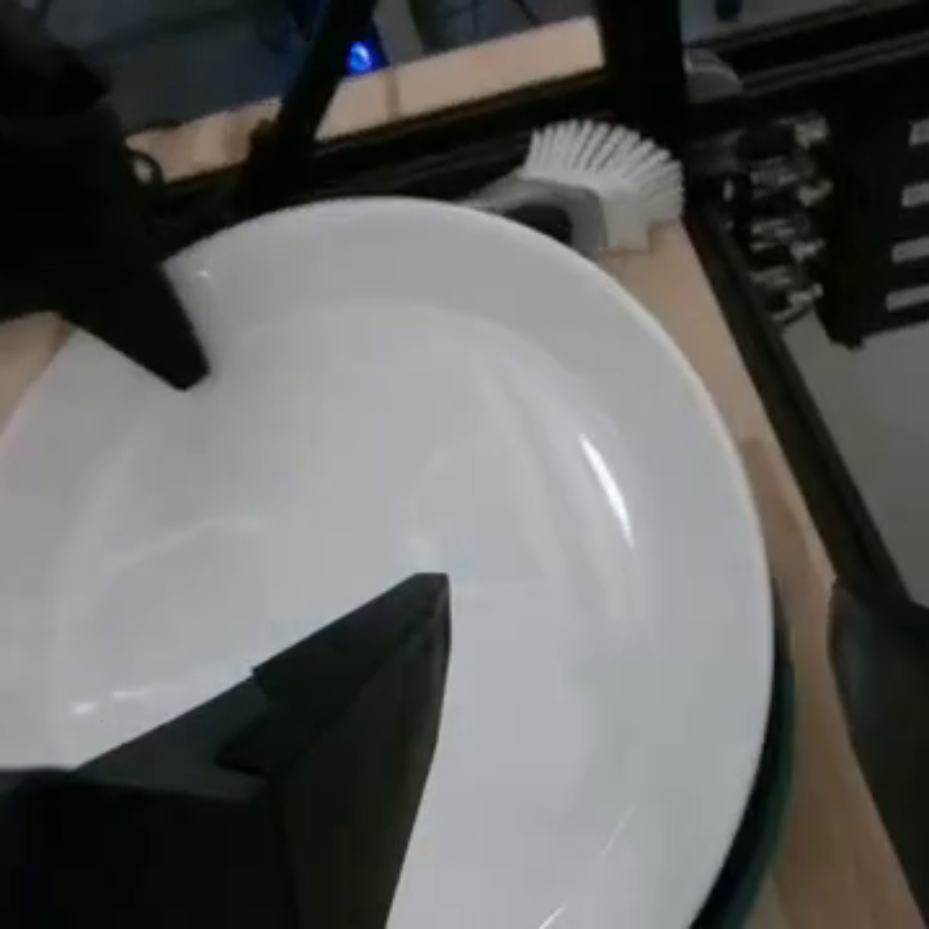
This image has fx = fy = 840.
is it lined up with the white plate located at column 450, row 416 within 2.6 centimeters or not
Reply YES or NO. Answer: NO
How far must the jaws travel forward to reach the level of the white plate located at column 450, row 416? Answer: Roughly 14.6 centimeters.
